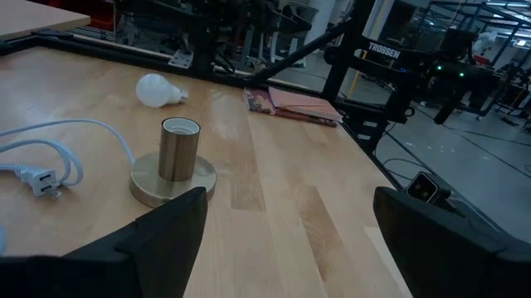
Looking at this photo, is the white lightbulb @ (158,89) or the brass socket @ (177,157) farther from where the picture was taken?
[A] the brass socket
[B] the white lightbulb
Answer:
B
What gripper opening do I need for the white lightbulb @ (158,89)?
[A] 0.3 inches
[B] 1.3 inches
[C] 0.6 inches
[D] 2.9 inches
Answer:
D
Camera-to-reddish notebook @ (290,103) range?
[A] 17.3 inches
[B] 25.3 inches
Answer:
B
